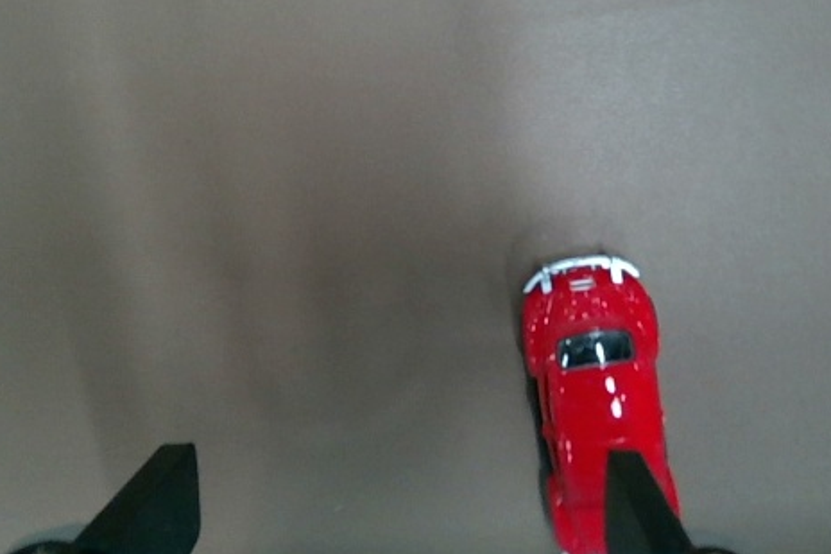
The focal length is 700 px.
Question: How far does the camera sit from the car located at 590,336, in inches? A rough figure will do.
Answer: 9 in

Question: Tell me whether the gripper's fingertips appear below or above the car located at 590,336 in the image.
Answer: below

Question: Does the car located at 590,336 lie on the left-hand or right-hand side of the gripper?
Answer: right

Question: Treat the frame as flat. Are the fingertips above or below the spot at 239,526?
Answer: above

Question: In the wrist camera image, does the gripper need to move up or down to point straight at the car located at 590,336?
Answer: up

